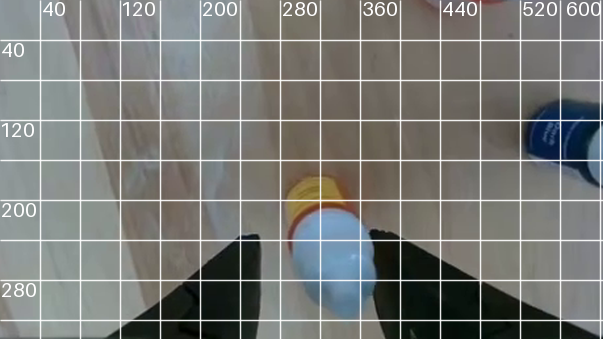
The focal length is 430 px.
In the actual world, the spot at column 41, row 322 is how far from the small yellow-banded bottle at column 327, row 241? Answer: They're about 3.8 inches apart.
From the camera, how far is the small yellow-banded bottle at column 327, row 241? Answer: Close to 3.3 inches.
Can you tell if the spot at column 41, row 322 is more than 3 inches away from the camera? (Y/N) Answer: Y
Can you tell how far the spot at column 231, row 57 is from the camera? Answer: It's roughly 4.1 inches from the lens.
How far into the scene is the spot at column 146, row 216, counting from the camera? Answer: It's about 4.5 inches away.
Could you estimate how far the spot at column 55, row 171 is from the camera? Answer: Its depth is about 4.3 inches.
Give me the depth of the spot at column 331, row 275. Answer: Estimated at 3.2 inches.
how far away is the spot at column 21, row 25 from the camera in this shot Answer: About 3.9 inches from the camera.
